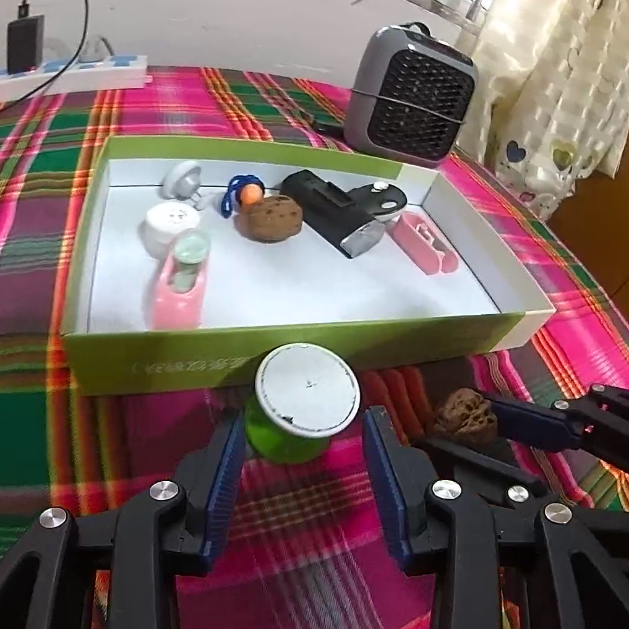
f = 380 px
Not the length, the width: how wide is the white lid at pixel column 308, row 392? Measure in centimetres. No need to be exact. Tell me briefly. Around 3 centimeters across.
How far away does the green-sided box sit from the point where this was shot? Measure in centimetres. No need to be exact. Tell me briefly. Maybe 11 centimeters.
